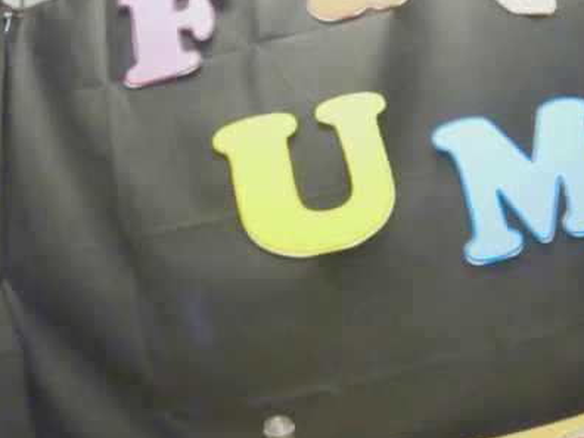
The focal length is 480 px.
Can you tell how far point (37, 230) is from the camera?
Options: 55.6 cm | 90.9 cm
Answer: 90.9 cm
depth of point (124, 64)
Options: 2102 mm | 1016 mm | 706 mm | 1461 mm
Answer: 1016 mm
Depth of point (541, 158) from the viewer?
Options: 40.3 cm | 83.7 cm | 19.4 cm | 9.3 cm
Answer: 83.7 cm
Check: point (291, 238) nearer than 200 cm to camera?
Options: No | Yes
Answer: Yes
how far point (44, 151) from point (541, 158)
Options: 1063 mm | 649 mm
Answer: 1063 mm
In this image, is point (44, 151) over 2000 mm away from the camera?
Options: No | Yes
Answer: No
